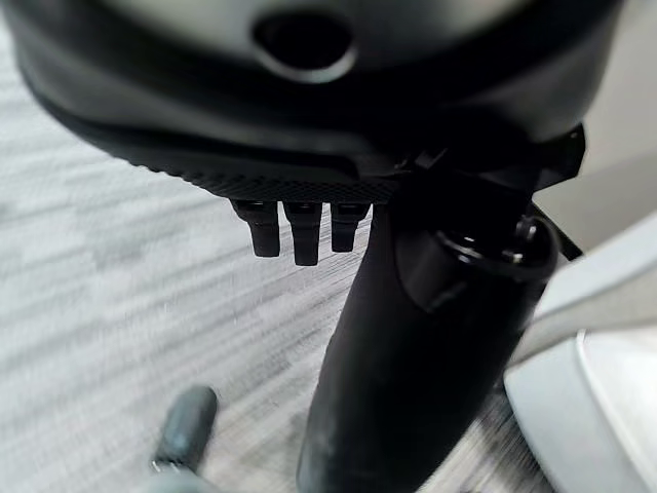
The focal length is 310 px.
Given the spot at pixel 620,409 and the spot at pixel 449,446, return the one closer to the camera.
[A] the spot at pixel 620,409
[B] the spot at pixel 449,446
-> B
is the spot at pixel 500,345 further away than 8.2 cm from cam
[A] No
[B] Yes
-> A
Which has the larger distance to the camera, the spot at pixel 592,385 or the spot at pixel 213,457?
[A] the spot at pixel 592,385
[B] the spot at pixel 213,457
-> B
